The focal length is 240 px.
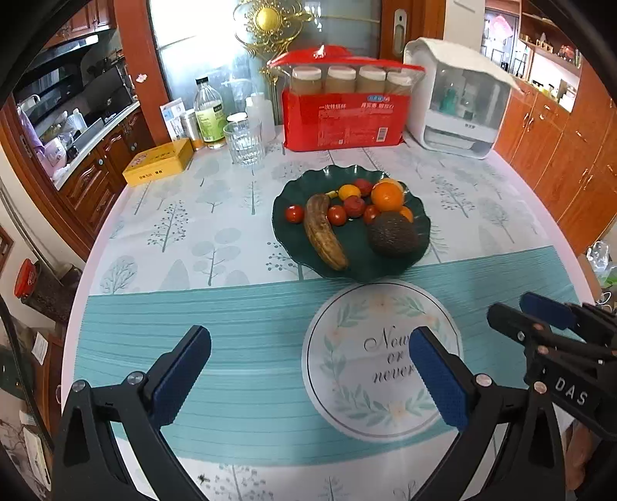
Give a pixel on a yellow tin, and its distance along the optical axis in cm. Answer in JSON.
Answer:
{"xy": [158, 162], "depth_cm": 44.8}

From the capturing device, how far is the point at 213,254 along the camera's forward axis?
1.121ft

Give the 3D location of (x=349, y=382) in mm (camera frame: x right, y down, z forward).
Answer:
(47, 135, 236)

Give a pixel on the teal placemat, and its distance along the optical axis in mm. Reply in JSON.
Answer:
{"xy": [231, 339], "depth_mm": 268}

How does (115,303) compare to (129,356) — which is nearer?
(129,356)

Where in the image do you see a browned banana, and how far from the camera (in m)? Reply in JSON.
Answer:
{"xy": [321, 231], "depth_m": 0.309}

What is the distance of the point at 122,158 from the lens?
47.17 inches

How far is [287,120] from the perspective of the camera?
1.399ft

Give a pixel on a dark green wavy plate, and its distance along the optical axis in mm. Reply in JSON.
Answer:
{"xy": [285, 227], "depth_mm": 339}

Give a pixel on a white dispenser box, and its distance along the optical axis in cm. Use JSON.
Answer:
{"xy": [455, 108], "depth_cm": 40.0}

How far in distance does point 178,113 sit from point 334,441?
0.772m

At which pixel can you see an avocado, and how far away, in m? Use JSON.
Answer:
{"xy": [393, 233], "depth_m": 0.282}

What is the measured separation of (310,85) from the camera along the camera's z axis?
1.148 feet

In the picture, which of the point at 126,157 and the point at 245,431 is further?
the point at 126,157

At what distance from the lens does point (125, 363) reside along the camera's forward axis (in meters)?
0.241

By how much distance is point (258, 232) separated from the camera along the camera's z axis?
0.363 m

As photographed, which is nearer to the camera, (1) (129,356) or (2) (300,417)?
(2) (300,417)

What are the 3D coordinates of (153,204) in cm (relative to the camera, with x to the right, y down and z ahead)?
(-33.1, -12.2, 42.5)

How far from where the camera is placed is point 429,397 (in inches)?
8.50

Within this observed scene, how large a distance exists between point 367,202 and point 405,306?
0.597 ft

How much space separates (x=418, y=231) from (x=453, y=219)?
0.111m

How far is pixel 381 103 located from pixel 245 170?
0.323m

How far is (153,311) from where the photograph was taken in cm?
28.8
